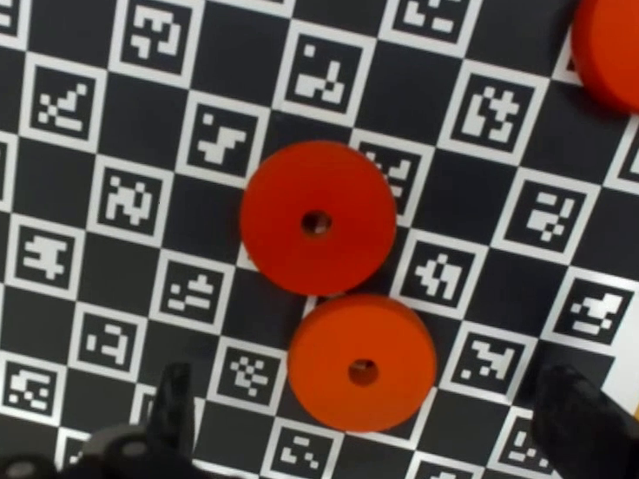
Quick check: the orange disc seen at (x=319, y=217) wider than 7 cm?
No.
